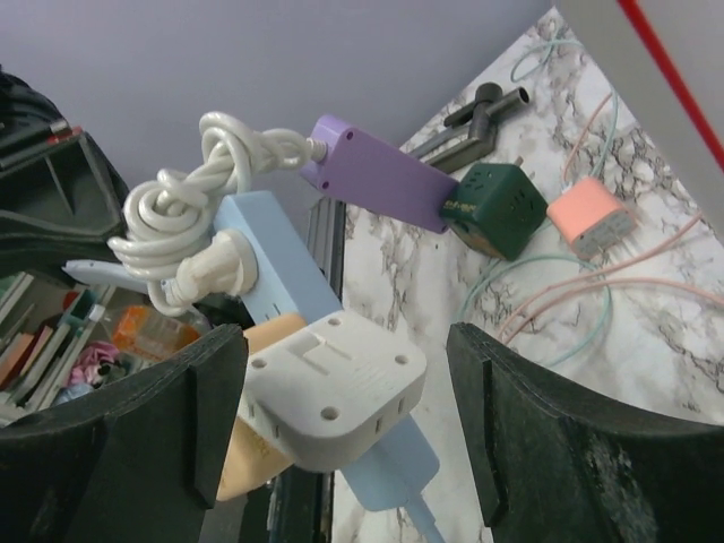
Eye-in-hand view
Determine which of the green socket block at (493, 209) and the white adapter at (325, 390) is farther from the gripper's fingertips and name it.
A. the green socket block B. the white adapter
A. the green socket block
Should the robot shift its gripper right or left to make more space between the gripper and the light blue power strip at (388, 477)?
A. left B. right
A. left
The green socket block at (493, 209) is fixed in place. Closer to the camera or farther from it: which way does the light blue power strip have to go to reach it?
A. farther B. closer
A. farther
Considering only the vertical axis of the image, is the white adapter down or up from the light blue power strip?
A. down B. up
B. up
